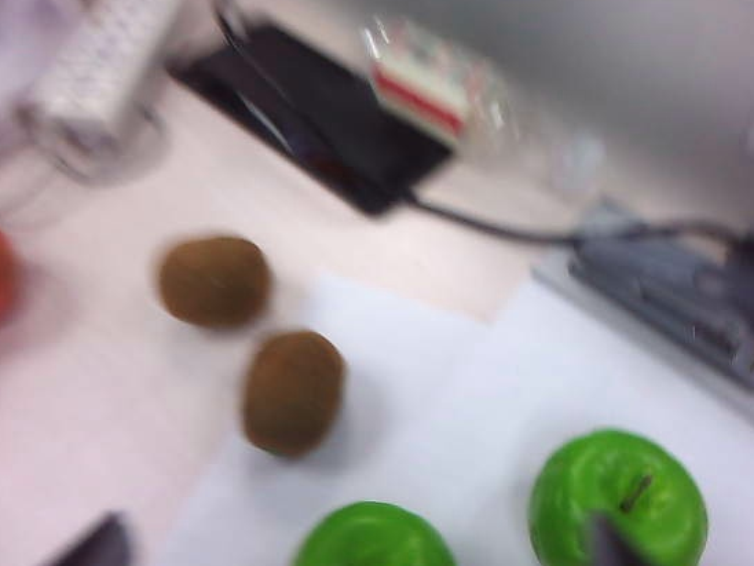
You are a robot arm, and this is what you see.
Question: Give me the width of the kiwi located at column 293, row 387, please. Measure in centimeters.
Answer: Somewhere near 5.2 centimeters.

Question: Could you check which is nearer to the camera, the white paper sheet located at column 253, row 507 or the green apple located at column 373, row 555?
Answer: Looks like the green apple.

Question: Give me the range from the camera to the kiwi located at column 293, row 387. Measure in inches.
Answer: The depth is 13.3 inches.

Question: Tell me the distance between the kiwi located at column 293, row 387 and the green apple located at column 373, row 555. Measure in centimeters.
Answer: Just about 10.3 centimeters.

